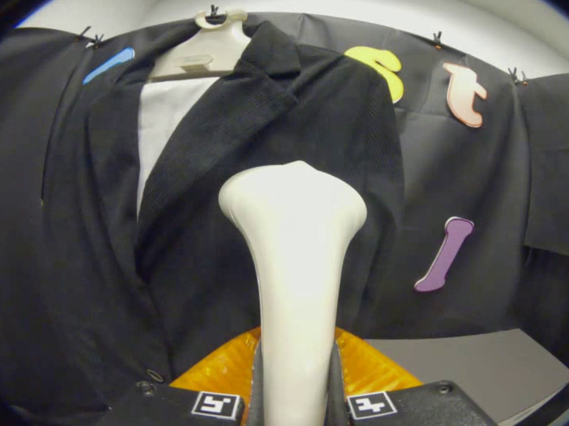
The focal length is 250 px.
Query: Give the 3D distance separating pixel x=186, y=163 and pixel x=455, y=163. [cm]
Result: approximately 59.1 centimetres
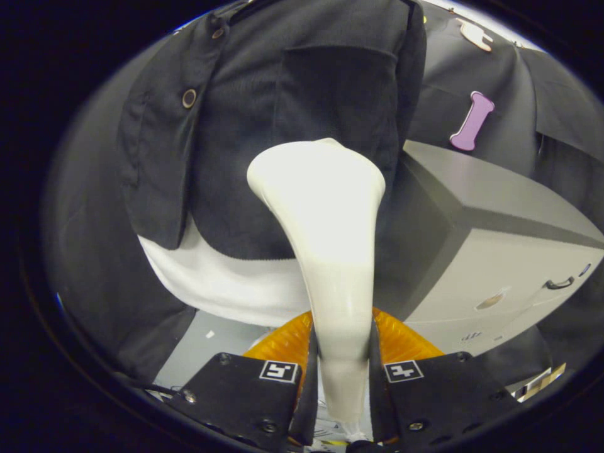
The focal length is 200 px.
Query: Give the 3D distance separating pixel x=250, y=362 and pixel x=430, y=355. [cm]
Result: approximately 7.5 centimetres
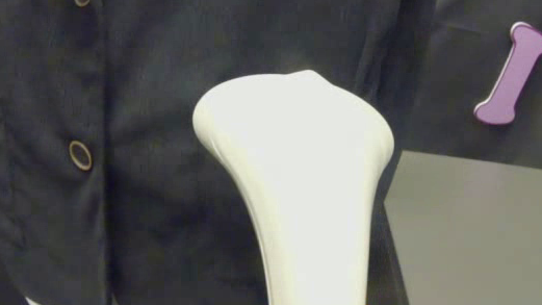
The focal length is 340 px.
Query: Give the 3D distance separating pixel x=457, y=132 and pixel x=495, y=141. [cm]
Result: approximately 10.2 centimetres
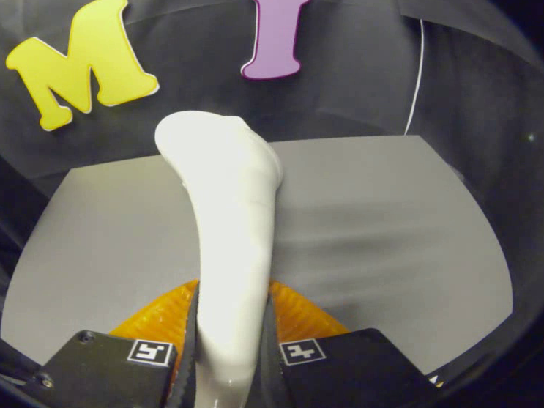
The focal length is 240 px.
Query: Give the 3D distance separating pixel x=143, y=198 and pixel x=272, y=135. [cm]
Result: approximately 43.9 centimetres
